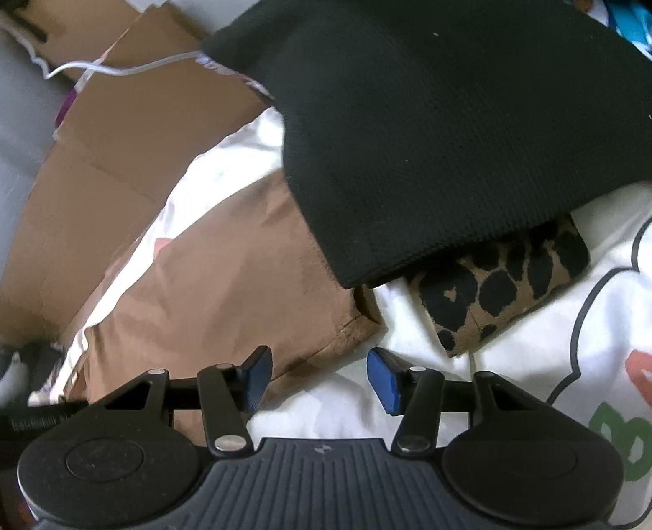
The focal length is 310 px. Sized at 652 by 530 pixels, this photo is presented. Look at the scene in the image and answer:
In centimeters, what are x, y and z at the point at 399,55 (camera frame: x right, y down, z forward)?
(3.1, -8.9, 10.9)

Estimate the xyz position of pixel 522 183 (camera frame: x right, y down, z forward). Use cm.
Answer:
(7.5, -3.2, 10.1)

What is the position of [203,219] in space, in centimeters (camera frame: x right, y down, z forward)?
(-12.1, -4.6, 29.5)

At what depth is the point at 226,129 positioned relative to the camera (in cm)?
38.6

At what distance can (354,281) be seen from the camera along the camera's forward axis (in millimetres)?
142

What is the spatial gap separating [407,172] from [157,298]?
280 mm

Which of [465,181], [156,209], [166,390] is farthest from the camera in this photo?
[156,209]

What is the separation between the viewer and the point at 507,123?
9.9 centimetres

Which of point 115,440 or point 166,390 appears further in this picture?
point 166,390

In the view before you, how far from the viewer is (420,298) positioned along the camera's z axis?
0.146 metres

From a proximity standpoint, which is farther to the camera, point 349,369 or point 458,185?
point 349,369

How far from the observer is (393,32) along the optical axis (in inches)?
4.30

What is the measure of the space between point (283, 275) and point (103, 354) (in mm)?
309

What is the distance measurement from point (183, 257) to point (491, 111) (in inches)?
11.23

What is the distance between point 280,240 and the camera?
0.708 feet

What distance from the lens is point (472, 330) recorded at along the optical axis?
0.127 metres

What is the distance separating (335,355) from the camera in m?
0.166

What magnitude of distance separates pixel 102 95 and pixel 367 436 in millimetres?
451

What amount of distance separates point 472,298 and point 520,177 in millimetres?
58

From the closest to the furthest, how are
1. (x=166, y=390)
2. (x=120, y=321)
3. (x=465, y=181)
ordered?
(x=166, y=390) < (x=465, y=181) < (x=120, y=321)

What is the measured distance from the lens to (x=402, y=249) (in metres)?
0.129

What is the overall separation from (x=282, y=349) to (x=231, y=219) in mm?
143
